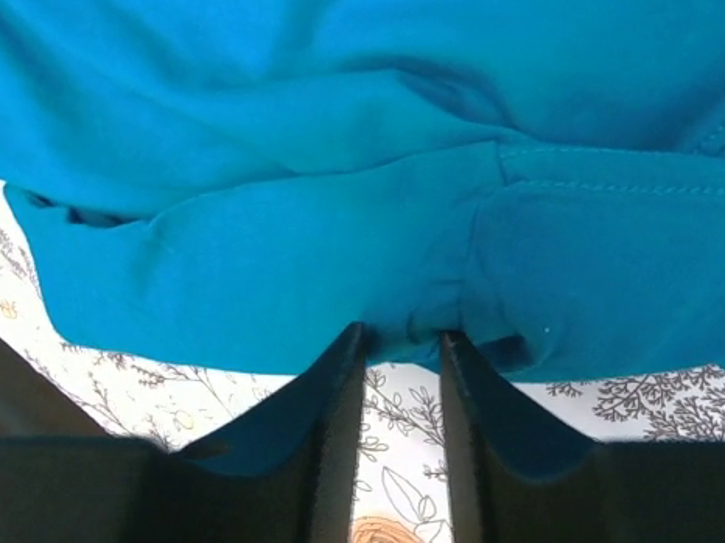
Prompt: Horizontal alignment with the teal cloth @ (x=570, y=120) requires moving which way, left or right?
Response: Right.

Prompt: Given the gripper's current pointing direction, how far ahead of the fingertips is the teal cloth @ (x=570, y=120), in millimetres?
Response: ~23mm.

